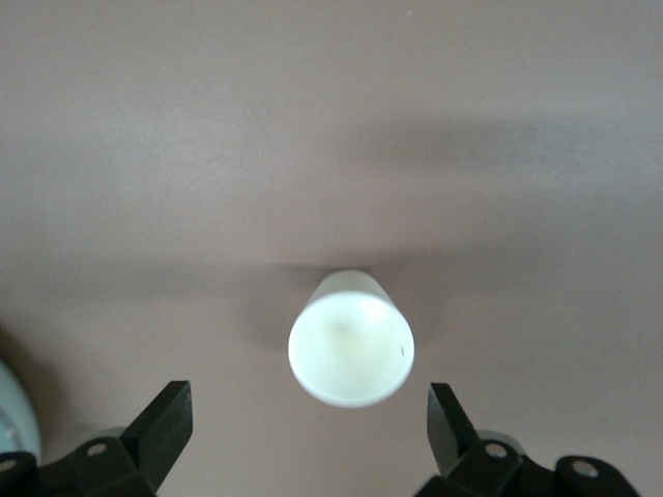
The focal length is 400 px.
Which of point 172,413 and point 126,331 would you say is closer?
point 172,413

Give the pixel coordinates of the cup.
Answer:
[351, 340]

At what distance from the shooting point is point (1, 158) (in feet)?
0.995

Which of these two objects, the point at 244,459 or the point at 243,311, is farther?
the point at 244,459

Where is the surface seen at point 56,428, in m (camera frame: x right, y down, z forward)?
(-0.252, 0.159, 0.360)

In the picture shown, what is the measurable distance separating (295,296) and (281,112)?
0.142m

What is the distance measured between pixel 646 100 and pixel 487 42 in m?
0.123

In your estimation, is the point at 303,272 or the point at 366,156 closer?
the point at 366,156

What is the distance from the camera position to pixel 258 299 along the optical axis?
32.8 cm

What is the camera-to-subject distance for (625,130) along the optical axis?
0.291 m

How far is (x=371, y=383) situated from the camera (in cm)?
25.9

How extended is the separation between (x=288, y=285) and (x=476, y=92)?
7.93 inches

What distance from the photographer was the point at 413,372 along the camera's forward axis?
1.121 feet

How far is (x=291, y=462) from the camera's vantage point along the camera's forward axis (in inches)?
14.39

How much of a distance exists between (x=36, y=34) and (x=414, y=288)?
333 millimetres

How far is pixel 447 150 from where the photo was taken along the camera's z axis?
0.973ft

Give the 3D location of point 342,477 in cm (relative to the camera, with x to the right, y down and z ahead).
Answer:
(0.7, 20.8, 36.9)

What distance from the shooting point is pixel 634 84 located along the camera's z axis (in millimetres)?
283
